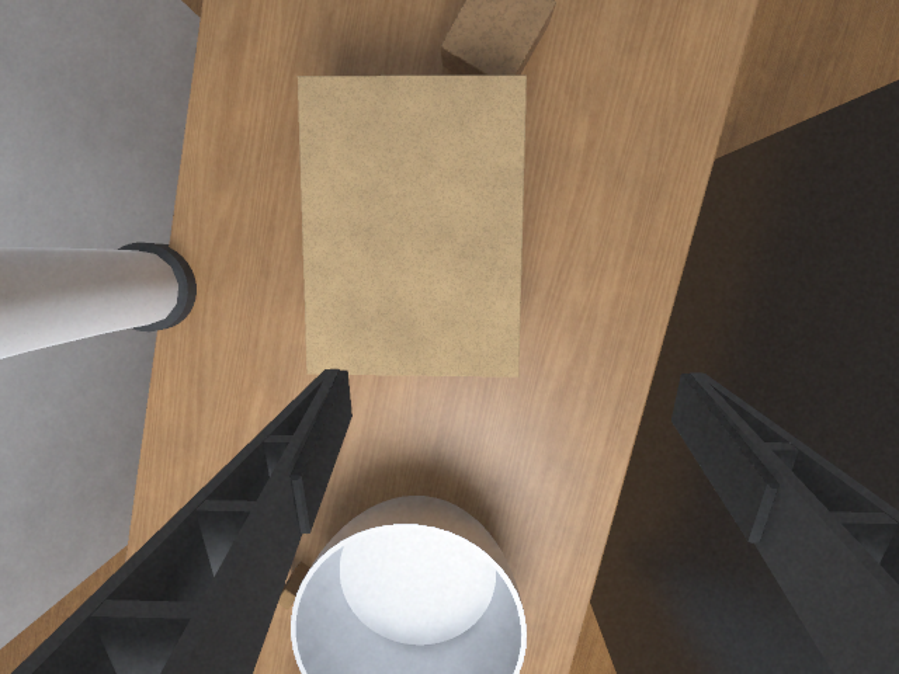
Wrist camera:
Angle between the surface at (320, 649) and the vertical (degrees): 7
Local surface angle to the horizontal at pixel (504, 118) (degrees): 0
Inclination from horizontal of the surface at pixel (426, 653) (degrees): 70
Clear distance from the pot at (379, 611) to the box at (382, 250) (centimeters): 13
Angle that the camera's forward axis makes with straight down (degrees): 8
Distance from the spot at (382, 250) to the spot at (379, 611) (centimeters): 41
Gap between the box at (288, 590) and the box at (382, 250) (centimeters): 24
